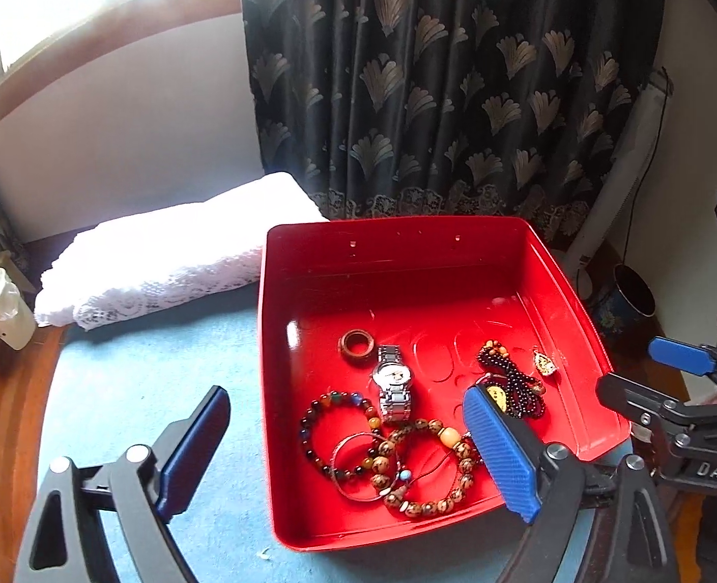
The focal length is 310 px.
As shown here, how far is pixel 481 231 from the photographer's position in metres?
0.282

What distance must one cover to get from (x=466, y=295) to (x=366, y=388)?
14.0cm

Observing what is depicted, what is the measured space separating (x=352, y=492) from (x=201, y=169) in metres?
0.947

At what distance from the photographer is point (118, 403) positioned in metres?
0.196

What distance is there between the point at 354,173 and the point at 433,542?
77.7 centimetres

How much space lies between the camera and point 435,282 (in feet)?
0.998

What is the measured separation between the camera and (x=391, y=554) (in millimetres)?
153

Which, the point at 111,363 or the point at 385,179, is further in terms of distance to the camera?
the point at 385,179

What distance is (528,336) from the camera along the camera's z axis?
27.1cm

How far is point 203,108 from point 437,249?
773mm

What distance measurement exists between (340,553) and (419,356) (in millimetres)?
167

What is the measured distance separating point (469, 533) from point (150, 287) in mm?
327

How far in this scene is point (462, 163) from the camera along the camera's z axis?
2.929ft

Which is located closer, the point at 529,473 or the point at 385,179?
the point at 529,473

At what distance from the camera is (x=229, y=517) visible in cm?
15.8

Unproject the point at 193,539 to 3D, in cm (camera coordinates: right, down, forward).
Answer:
(-11.3, 17.2, 14.2)

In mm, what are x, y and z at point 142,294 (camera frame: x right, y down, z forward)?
(-196, 1, 235)

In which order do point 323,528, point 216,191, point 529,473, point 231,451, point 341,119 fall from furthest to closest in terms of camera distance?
point 216,191 → point 341,119 → point 231,451 → point 323,528 → point 529,473

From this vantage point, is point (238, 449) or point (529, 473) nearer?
point (529, 473)

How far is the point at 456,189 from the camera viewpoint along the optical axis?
38.21 inches

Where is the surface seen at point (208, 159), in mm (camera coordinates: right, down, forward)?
(-442, -398, 797)

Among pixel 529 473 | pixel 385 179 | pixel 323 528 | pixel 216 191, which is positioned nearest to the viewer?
pixel 529 473

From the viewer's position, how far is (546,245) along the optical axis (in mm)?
1113
